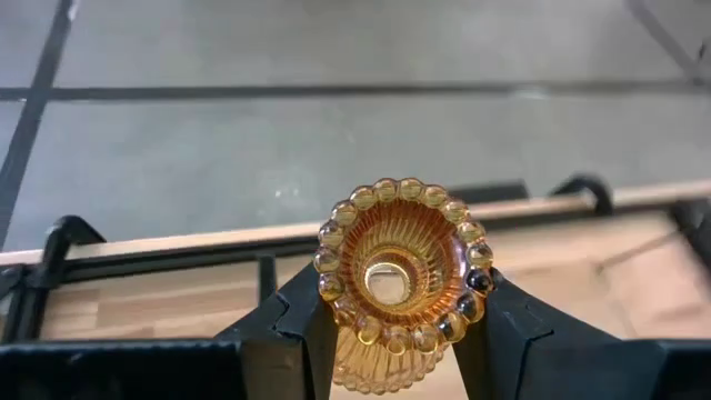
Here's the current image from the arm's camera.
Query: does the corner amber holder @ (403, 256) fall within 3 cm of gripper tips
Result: yep
